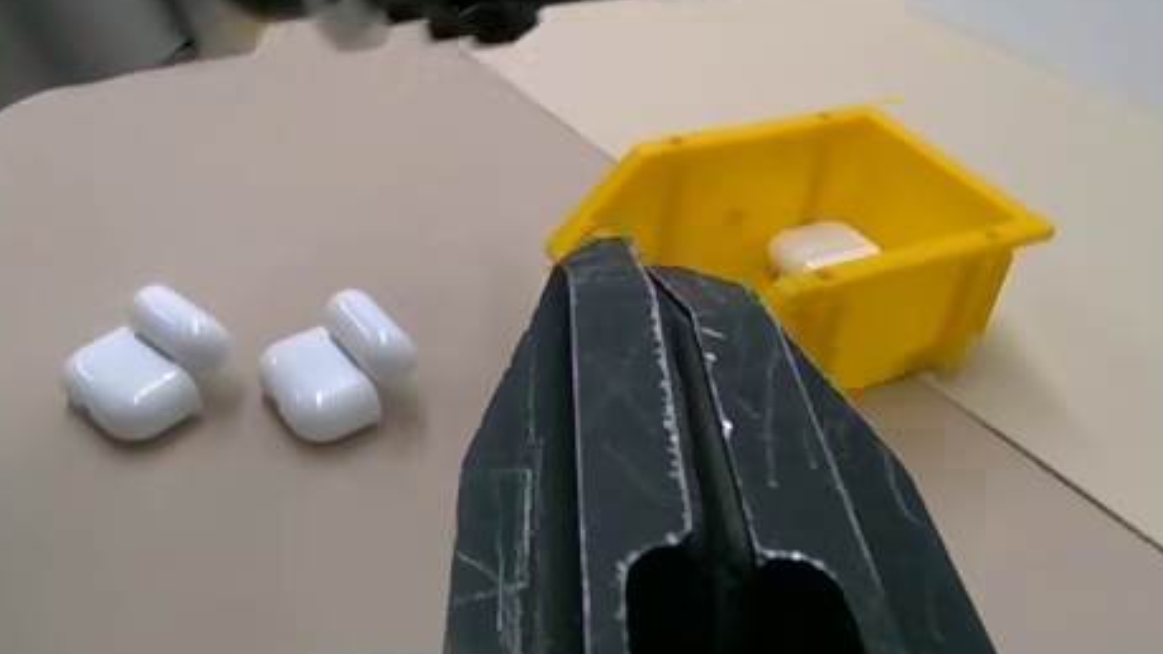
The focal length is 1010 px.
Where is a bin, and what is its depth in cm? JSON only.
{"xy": [700, 201], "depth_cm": 45.7}
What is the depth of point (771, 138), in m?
0.464
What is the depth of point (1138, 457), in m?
0.399
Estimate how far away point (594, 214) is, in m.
0.430
